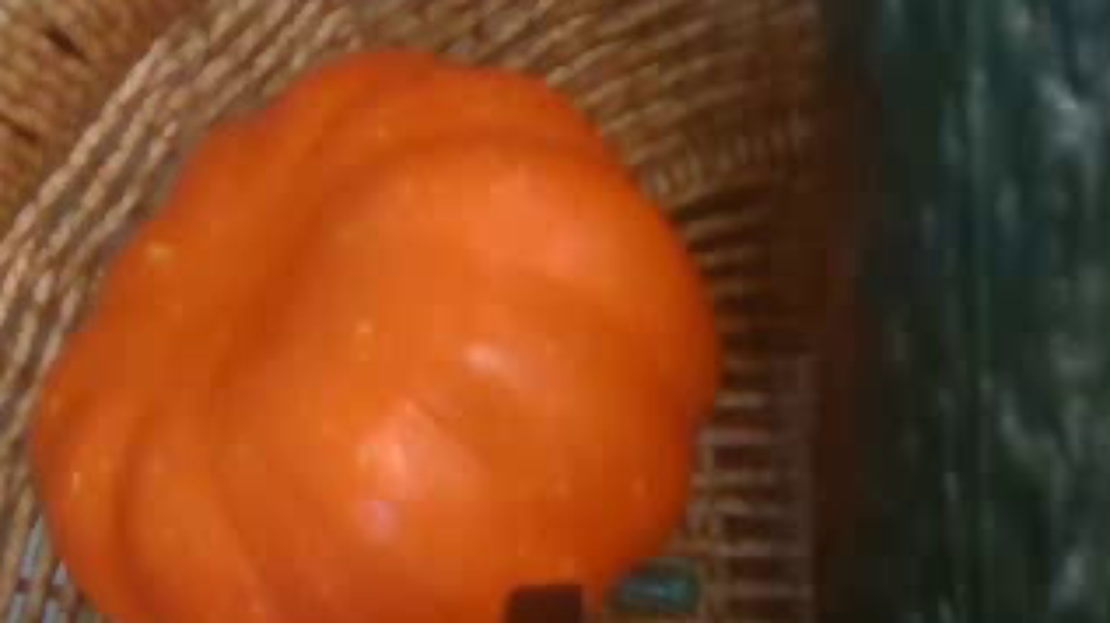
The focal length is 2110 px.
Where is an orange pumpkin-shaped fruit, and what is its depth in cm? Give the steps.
Pixel: (379, 386)
Opposite edges: (112, 617), (631, 174)
Size in the image = √((631 − 112)² + (617 − 174)²) = 682 px
True size ≈ 7.1 cm
Depth = focal length × true size / size in the image = 2110 × 7.1 / 682 = 22.0 cm
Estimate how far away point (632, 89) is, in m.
0.267
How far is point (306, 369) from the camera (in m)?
0.207
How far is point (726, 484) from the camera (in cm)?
26.3
